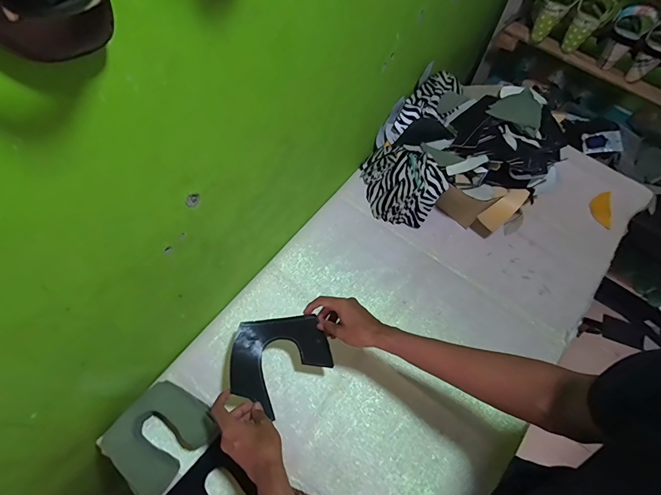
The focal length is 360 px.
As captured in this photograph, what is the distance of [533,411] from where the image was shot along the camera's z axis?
0.440 m

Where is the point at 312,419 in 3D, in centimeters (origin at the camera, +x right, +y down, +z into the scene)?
(-3.3, 32.0, 66.5)

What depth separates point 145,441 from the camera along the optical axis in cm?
61.1

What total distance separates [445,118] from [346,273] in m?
0.465

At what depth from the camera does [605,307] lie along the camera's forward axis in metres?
1.548

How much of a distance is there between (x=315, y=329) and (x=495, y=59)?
1.127 metres

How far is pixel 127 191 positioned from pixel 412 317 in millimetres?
576

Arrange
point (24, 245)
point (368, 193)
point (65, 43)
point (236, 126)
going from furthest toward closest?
point (368, 193)
point (236, 126)
point (24, 245)
point (65, 43)

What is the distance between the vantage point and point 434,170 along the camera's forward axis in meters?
0.776

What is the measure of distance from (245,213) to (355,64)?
0.306 m

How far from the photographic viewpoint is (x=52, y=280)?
35.7cm

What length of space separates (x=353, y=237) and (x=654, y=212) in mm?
860

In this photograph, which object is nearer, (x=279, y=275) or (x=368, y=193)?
(x=279, y=275)

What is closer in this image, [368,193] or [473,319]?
[473,319]

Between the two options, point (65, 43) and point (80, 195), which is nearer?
point (65, 43)

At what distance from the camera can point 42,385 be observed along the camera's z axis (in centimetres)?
43.9

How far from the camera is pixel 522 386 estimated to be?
0.441 metres

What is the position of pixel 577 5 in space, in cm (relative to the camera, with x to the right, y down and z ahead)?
(60.9, -59.7, 91.8)

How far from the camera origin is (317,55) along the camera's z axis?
504 mm

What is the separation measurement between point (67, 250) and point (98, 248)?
0.033 metres

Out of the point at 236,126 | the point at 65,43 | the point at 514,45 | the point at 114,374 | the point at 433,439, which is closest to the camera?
the point at 65,43

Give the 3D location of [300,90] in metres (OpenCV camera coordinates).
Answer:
(-0.043, -0.220, 0.519)

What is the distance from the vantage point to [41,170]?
284 mm
